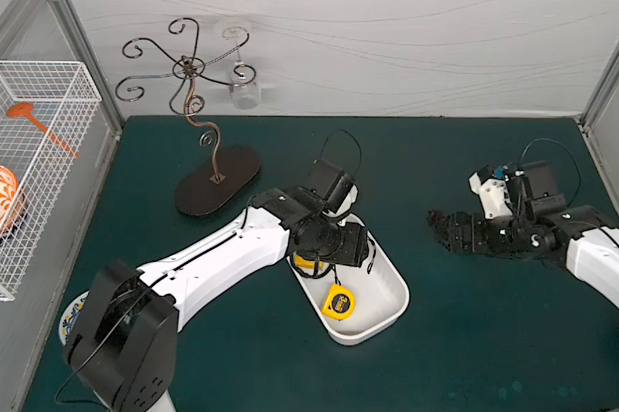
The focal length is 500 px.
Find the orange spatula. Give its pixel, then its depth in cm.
(18, 110), 79.2 cm
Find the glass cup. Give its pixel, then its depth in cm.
(245, 92), 102.7 cm
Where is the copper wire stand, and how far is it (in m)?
(235, 168), 1.088 m
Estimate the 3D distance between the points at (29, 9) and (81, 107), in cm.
25.2
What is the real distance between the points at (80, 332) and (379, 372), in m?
0.538
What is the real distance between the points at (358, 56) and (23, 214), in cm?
74.6
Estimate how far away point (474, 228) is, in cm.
76.9
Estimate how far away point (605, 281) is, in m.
0.560
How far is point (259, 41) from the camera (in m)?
1.099
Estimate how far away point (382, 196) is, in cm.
82.7
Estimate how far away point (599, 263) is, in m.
0.561
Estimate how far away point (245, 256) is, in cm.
54.8
